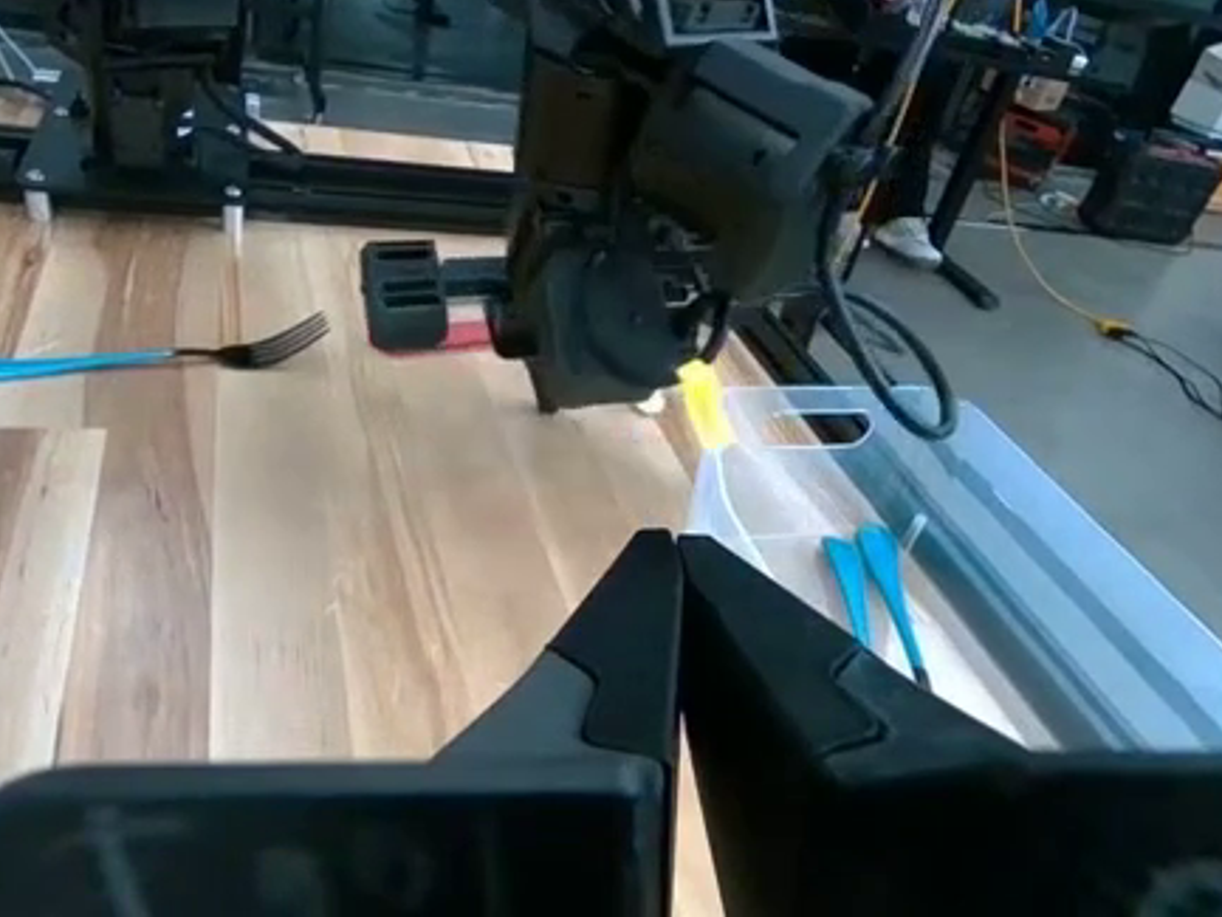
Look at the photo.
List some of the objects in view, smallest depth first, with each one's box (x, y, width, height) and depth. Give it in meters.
1. blue utensil: [824, 536, 51, 116]; 0.424 m
2. blue utensil: [858, 525, 73, 163]; 0.434 m
3. red object: [988, 110, 87, 79]; 4.345 m

